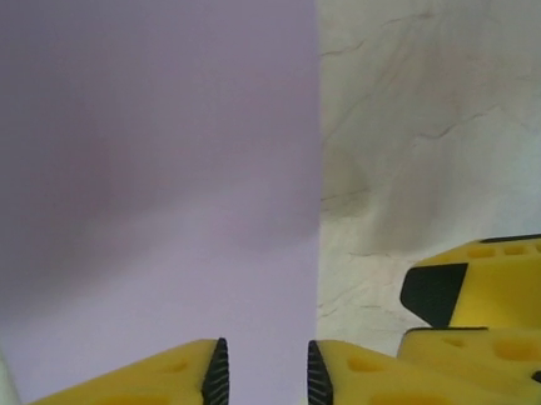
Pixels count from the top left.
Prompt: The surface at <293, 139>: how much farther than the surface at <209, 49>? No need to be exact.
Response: 0.03 metres.

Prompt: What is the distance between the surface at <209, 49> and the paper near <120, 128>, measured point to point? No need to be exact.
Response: 0.03 metres.

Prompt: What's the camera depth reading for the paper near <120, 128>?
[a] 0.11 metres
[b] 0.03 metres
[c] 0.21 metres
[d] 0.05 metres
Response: a

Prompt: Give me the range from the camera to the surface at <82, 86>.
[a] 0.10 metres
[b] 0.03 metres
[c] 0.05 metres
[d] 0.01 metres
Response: a

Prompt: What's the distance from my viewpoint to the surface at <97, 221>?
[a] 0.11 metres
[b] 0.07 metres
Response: a

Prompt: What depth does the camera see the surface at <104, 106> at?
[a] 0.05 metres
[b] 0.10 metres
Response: b

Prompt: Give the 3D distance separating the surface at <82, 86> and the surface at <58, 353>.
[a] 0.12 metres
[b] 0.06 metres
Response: b

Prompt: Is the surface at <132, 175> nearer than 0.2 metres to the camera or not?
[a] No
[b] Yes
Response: b

